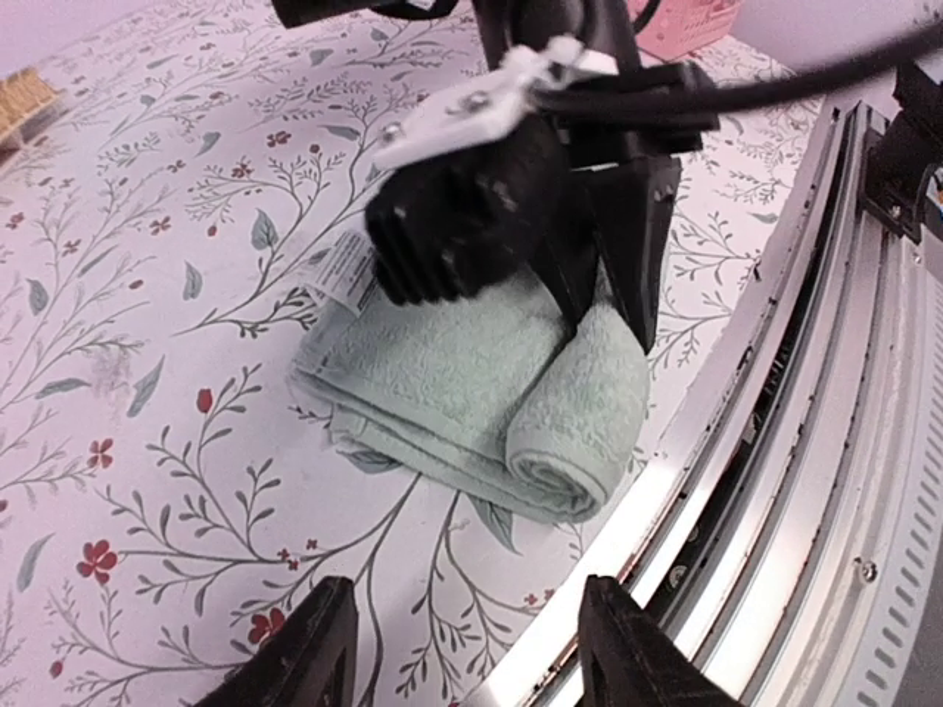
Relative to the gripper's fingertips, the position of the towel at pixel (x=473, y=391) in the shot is higher.
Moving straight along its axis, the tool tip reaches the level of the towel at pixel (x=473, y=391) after 103 millimeters.
